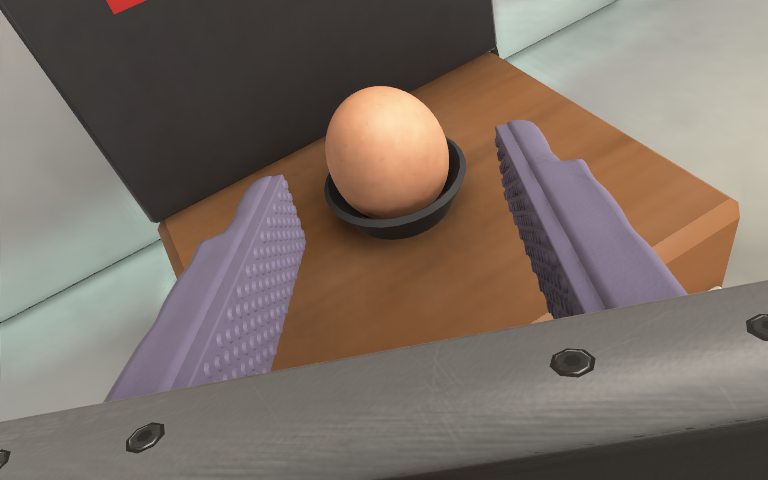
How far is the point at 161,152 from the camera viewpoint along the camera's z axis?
24.6cm

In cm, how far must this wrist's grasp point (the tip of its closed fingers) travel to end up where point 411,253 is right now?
4.1

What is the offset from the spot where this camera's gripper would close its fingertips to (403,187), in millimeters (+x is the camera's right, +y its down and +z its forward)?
(3, -1, 18)

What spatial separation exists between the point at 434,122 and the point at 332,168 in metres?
0.04

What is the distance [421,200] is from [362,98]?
1.61 inches

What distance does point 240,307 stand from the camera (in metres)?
0.13

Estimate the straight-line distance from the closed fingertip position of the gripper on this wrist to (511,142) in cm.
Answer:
3.9

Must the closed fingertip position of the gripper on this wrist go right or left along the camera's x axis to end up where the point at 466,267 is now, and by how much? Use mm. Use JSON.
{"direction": "right", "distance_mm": 25}

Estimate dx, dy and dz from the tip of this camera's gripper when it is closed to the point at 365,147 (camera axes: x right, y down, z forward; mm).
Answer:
(-9, -13, 8)

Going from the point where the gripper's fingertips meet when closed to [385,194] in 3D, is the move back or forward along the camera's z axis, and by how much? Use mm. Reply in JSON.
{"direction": "forward", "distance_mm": 19}

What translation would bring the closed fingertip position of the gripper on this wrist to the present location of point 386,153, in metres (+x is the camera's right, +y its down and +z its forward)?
(-0.003, -0.011, 0.009)

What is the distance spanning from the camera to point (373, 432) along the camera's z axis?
0.07 metres

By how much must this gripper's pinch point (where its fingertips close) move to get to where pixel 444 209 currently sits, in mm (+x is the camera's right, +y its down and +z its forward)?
(18, 5, 34)

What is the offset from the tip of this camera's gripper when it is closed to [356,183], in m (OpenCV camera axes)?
(-0.013, -0.003, 0.018)

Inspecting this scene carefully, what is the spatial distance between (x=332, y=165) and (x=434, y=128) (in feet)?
0.12

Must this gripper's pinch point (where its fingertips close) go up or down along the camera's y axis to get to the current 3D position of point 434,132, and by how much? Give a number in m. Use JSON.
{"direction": "up", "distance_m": 0.020}

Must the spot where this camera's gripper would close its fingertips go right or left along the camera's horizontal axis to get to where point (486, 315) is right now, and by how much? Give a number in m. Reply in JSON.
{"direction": "right", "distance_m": 0.029}

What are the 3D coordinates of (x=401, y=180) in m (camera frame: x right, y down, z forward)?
(0.006, -0.019, 0.201)

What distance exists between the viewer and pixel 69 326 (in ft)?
1.39

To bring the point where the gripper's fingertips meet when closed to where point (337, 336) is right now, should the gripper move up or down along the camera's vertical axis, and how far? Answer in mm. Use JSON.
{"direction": "down", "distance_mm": 48}
